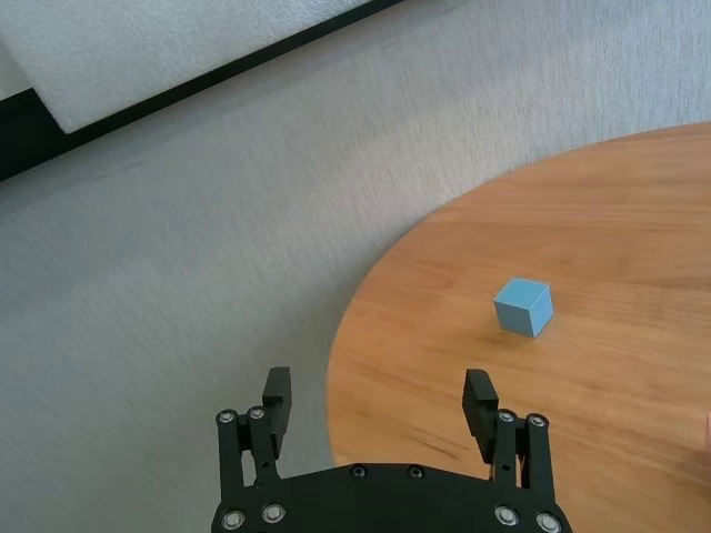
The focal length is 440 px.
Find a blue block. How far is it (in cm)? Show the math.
Location: (524, 305)
Edge pixels: (494, 299), (552, 314)
Apparent size = √((552 - 494)² + (314 - 299)²) = 60 px
Real size ≈ 4.8 cm
Depth = focal length × real size / apparent size = 440 × 4.8 / 60 = 35.2 cm
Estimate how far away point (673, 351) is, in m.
0.281
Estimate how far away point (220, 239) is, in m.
0.490
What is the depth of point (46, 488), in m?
0.523
